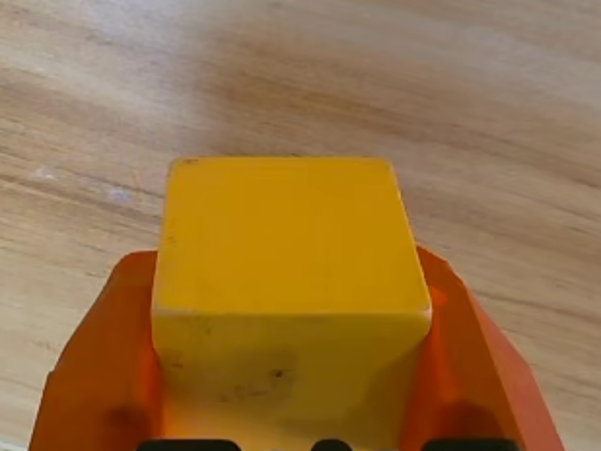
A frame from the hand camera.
Question: What is the distance between the camera and the point at 417,133? A rough figure will do.
Answer: around 18 cm

Question: What depth does the camera see the point at 203,100 at? A rough figure will do.
Answer: around 17 cm

Question: What is the distance between the camera and the point at 111,129? A rough figure will do.
Answer: around 18 cm

Question: The point at 325,34 — depth? A rough figure will do.
Answer: around 17 cm

Question: which of the point at 275,366 and the point at 543,321 does the camera see from farther away
Answer: the point at 543,321

Question: Quick check: how far is the point at 203,100 from the point at 111,129? A rough figure will do.
Answer: around 2 cm

Question: How far away does the point at 364,111 sit from the point where this was shot? A rough figure will do.
Answer: around 18 cm

